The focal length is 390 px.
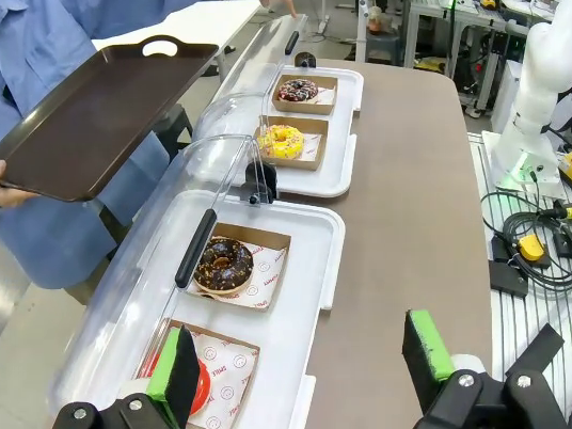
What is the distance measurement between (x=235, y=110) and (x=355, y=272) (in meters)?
0.313

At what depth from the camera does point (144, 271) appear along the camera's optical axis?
569mm

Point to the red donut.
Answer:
[202, 388]

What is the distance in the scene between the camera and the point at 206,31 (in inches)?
48.45

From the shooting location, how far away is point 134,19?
2.051 feet

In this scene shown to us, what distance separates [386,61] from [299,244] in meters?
2.434

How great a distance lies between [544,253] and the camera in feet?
2.400

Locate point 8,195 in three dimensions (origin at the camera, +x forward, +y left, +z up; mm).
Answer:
(412, 361, 25)

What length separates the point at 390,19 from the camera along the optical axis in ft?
8.651

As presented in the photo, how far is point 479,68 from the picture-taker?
2.521 m

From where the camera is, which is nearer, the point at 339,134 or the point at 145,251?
the point at 145,251

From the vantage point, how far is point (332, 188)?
0.678m

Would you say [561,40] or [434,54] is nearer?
[561,40]

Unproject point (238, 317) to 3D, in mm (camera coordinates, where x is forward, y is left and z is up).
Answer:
(530, 66, -146)

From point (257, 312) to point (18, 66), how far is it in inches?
20.94

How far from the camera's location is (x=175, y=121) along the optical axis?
1.736 meters

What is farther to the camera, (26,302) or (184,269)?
(26,302)

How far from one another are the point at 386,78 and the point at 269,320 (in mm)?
744
